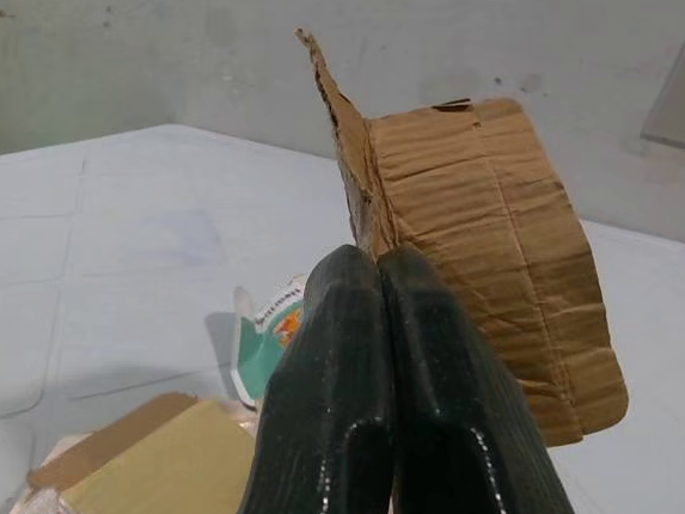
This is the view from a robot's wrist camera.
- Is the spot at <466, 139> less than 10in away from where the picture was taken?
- Yes.
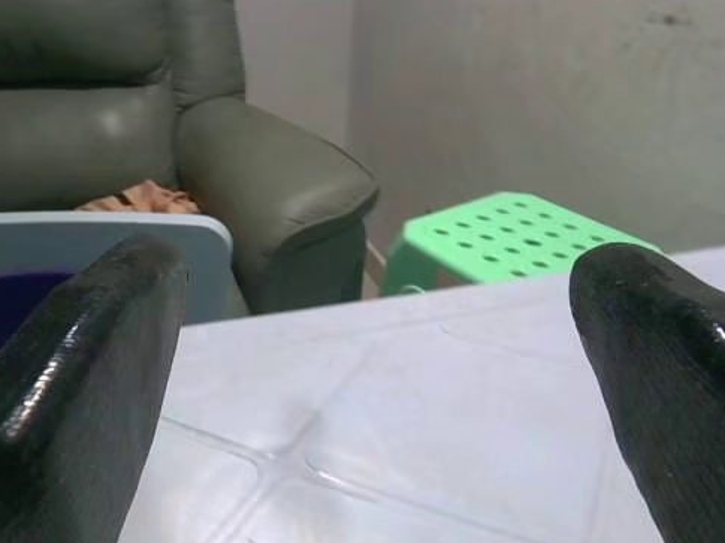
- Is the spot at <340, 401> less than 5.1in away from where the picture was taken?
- No.
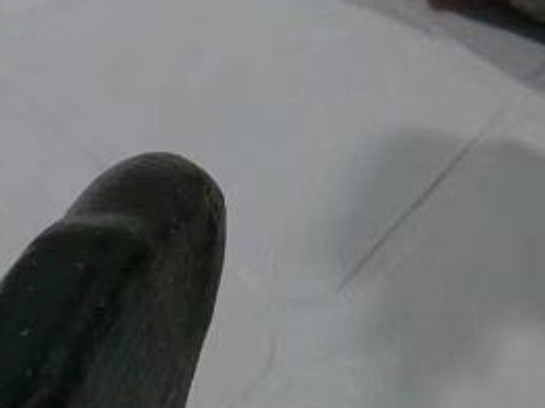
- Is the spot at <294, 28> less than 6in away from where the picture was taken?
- No.
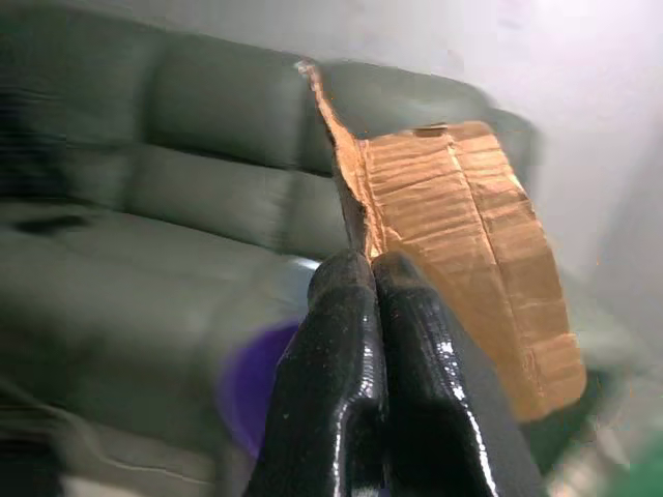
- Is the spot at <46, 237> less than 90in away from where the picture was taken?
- Yes.
